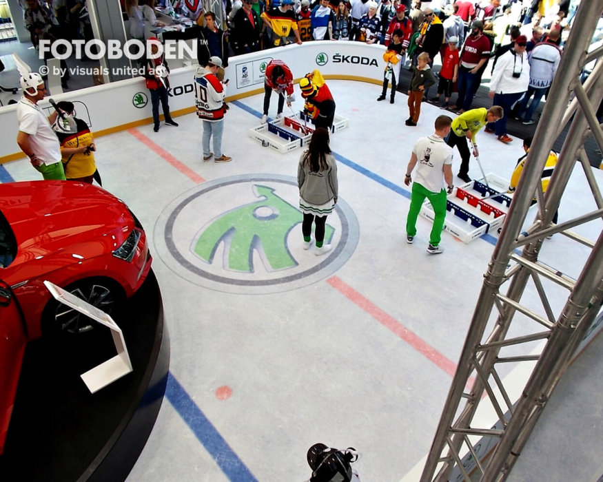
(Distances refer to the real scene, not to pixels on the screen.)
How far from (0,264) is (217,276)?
8.03ft

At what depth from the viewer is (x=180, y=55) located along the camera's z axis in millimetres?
11180

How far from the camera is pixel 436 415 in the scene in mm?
4426

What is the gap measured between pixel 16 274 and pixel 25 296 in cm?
19

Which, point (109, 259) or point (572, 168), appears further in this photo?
point (109, 259)

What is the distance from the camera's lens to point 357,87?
38.8ft

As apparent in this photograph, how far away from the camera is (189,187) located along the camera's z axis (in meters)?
7.64

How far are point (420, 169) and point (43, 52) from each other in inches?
402

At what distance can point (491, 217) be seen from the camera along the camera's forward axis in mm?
7113

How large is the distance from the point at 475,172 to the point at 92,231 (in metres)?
6.31

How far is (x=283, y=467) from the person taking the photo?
3.98 m

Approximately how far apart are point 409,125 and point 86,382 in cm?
786

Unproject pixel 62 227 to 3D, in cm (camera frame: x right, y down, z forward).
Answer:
(-211, -12, 436)

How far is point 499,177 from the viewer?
815 centimetres

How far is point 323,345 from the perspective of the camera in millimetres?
5051

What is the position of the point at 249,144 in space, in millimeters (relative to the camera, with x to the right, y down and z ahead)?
(-954, -1751, 9000)

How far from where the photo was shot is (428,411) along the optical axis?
14.6ft

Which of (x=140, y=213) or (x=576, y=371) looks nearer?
(x=576, y=371)

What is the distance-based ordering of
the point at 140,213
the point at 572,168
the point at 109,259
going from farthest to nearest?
1. the point at 140,213
2. the point at 109,259
3. the point at 572,168

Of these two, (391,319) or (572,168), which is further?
(391,319)

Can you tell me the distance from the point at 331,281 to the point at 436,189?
5.32 ft

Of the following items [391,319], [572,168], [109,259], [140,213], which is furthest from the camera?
[140,213]

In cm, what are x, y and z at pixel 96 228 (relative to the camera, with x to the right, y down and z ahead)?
(-186, -12, 447)
